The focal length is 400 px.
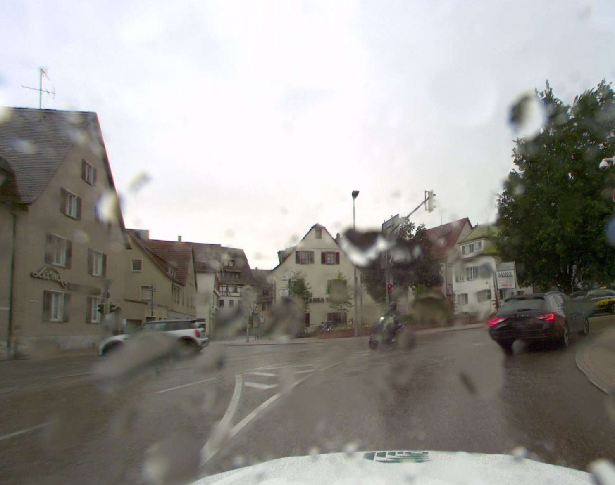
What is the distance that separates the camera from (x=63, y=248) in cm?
2765

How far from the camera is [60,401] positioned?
7635mm

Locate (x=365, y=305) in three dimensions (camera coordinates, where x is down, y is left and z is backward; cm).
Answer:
(625, -609, -4013)

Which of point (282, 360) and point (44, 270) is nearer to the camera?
point (282, 360)

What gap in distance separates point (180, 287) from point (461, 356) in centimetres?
4465

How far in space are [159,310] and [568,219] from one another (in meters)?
37.1

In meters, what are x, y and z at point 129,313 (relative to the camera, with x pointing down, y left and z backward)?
(5.92, 13.77, -35.67)

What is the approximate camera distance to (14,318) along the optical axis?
23627 millimetres

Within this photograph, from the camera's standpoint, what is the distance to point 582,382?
5.49 metres

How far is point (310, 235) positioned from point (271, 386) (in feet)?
112

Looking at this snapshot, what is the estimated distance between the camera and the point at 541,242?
29.2 m

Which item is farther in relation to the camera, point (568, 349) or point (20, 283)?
point (20, 283)

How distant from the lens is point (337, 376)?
25.9 ft

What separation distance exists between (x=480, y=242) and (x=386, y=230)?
3002 centimetres

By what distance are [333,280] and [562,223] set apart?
859 inches

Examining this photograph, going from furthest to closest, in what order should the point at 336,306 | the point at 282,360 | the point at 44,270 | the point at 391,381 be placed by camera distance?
the point at 336,306
the point at 44,270
the point at 282,360
the point at 391,381

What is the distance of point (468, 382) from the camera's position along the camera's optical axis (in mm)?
6442

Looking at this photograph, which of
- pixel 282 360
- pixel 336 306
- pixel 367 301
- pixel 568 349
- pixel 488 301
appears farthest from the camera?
pixel 488 301

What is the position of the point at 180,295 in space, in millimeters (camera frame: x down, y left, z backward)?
(6243, 13910, -50035)

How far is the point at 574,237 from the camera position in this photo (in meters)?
27.8

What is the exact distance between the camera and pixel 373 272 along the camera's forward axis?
26.0 metres

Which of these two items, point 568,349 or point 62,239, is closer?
point 568,349

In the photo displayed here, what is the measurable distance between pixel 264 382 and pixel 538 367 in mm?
5455
